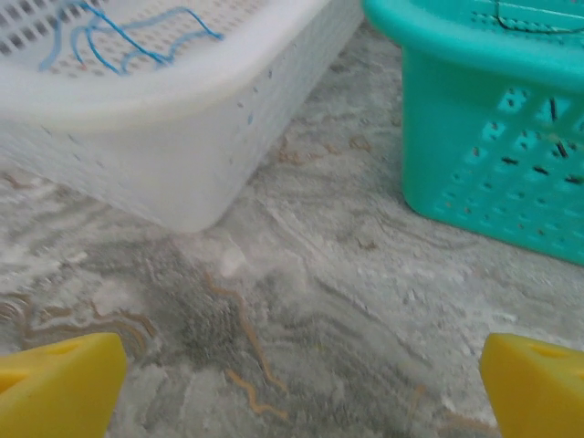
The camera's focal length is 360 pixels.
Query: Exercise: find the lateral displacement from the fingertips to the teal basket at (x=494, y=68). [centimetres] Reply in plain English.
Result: The arm's lateral step to align the jaws with the teal basket at (x=494, y=68) is 4.6 cm to the right.
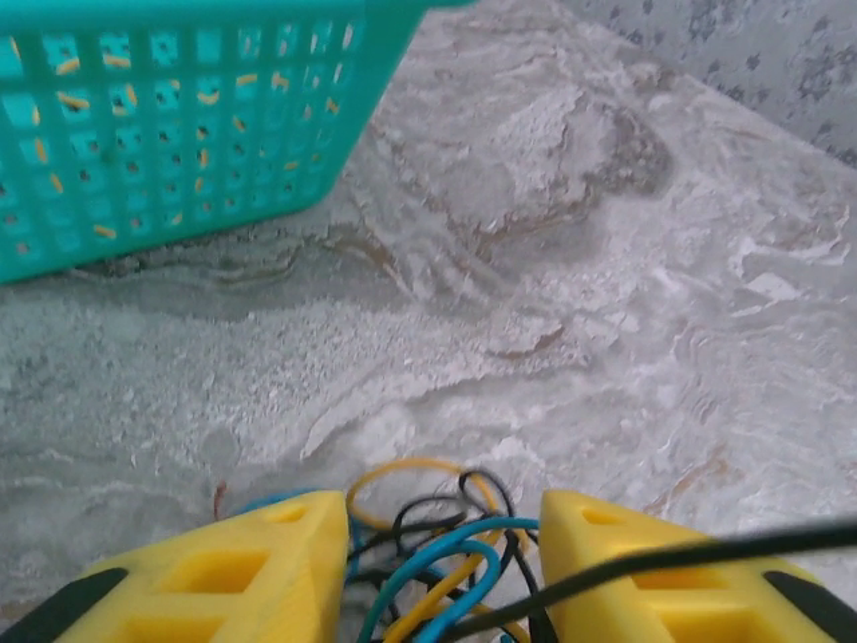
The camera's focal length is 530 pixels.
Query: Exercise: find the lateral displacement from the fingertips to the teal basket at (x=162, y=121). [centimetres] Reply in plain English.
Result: The arm's lateral step to align the jaws with the teal basket at (x=162, y=121) is 7.5 cm to the left.
